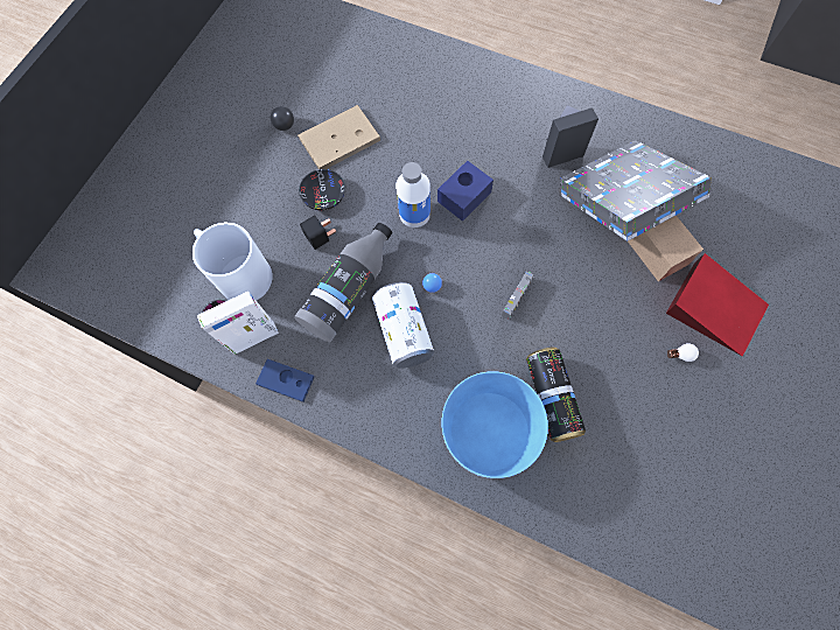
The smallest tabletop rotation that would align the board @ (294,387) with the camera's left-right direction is 20 degrees.
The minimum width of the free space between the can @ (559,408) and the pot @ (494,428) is 0.014 metres.
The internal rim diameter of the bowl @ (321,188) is 0.077 metres.
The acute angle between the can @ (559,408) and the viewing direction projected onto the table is 8 degrees.
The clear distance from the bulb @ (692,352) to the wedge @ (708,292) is 0.033 metres.
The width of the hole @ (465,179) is 0.027 metres.
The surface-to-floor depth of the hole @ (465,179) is 0.013 metres.
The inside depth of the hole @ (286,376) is 0.007 metres.
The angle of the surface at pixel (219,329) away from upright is 0 degrees.
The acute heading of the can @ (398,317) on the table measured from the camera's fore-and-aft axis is 13 degrees.
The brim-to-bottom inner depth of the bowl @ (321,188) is 0.018 metres.
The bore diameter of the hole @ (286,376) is 0.022 metres.
